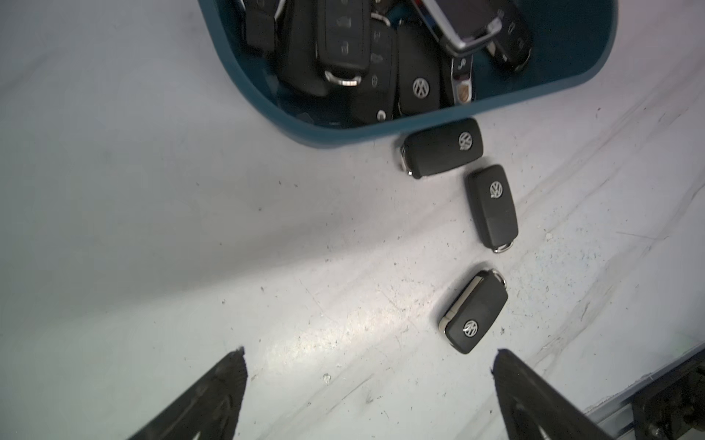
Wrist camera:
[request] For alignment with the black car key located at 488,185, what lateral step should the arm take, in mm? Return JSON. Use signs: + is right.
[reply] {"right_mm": 104}
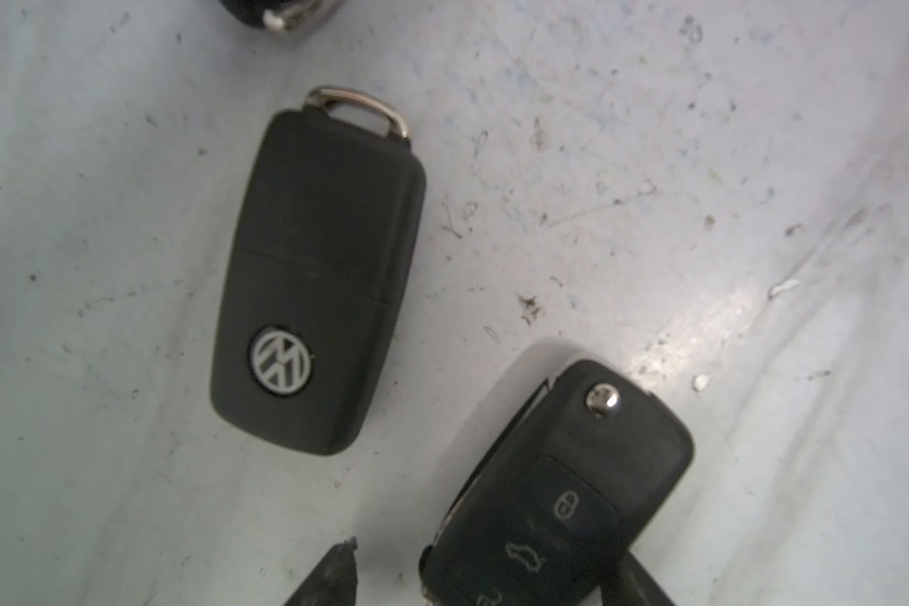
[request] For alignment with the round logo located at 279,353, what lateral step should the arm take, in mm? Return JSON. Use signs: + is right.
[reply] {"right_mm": -35}
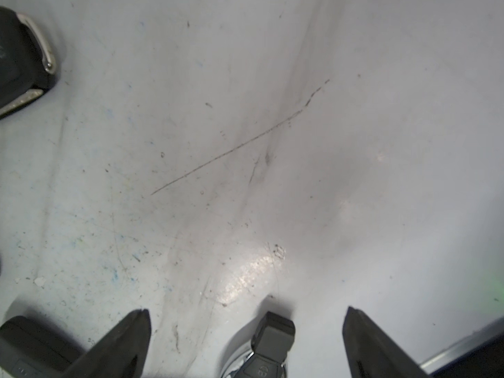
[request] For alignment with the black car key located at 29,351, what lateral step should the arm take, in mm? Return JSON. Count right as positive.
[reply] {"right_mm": -129}
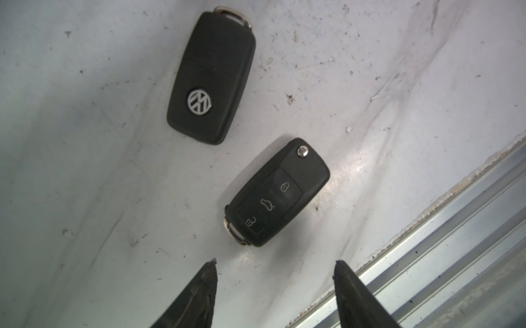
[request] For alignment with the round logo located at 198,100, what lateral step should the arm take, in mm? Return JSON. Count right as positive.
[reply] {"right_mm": -35}
